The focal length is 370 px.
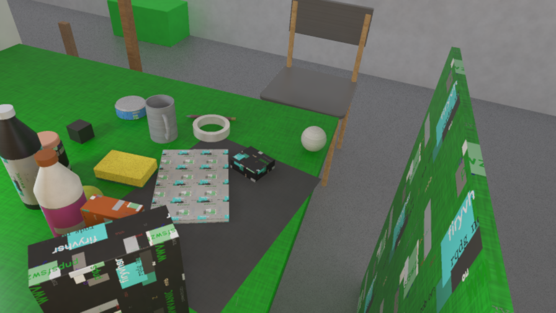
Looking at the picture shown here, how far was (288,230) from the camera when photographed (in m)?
0.757

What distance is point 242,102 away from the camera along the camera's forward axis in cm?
114.7

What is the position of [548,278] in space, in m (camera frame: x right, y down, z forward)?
(1.218, 0.548, 1.648)

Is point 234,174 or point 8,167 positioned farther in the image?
point 234,174

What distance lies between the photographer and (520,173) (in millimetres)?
2246

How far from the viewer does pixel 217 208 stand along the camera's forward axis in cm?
77.3

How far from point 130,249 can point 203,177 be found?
396 mm

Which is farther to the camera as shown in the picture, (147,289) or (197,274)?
(197,274)

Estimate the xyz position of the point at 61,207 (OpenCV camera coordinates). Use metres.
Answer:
(-0.352, 0.083, 0.595)

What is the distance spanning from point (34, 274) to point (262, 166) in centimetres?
52.0

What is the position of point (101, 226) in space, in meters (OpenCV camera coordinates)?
(-0.231, 0.091, 0.479)

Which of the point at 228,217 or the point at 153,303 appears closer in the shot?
the point at 153,303

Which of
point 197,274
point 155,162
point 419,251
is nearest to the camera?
point 197,274

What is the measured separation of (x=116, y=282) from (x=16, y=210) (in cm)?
42.7

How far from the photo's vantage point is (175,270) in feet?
1.683

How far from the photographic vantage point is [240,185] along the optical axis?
33.43 inches

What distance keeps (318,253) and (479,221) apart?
1266mm

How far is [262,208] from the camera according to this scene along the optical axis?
798mm

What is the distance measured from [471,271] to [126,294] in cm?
43.6

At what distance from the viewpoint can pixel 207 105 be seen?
3.662 ft

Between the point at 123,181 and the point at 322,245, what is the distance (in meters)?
1.101

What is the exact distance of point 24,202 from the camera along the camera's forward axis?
737 millimetres

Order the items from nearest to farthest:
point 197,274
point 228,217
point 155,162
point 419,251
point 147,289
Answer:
point 147,289 → point 197,274 → point 419,251 → point 228,217 → point 155,162
